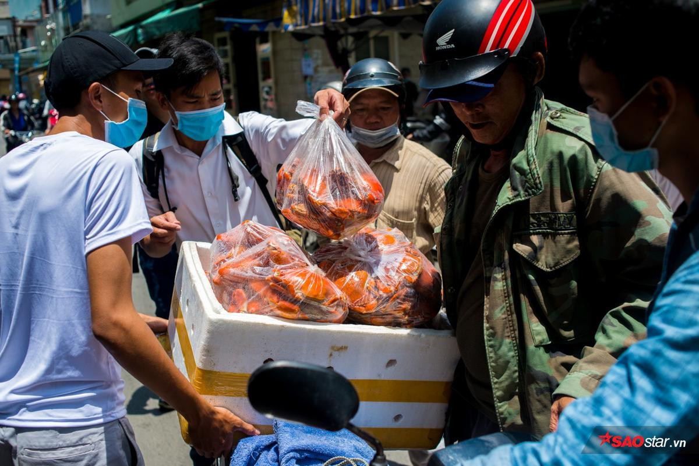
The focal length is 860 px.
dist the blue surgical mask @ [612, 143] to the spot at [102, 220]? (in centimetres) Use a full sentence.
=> The real-world distance between the blue surgical mask @ [612, 143] and the spot at [102, 220] is approximately 94.4 cm.
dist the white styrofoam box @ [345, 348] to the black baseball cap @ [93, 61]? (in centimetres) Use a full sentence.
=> The real-world distance between the white styrofoam box @ [345, 348] and the black baseball cap @ [93, 61] is approximately 80.5 cm.
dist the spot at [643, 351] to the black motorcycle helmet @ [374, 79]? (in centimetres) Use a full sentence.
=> The real-world distance between the spot at [643, 351] and the black motorcycle helmet @ [374, 79] is approximately 172.5 cm.
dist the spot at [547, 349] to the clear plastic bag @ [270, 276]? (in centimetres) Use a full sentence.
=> The real-world distance between the spot at [547, 349] and the clear plastic bag @ [270, 276] is approximately 57.6 cm.
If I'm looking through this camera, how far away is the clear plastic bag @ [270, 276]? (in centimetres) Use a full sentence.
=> The clear plastic bag @ [270, 276] is at a depth of 178.4 cm.
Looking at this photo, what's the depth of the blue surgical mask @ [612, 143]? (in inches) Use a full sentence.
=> The z-distance from the camera to the blue surgical mask @ [612, 143] is 53.3 in.
